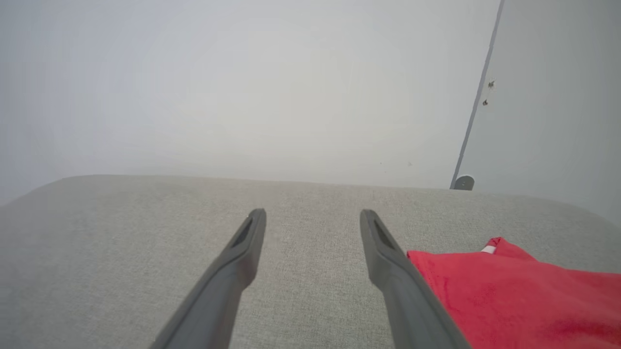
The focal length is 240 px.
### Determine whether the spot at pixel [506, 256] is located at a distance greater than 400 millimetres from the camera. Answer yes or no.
no

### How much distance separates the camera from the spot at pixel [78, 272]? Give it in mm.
Somewhere near 265 millimetres.

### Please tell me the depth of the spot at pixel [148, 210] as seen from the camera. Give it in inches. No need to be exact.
Estimated at 14 inches.

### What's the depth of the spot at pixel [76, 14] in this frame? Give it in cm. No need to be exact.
52 centimetres, roughly.

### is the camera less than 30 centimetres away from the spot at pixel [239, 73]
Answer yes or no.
no

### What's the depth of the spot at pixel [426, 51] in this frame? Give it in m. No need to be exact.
0.44 metres.

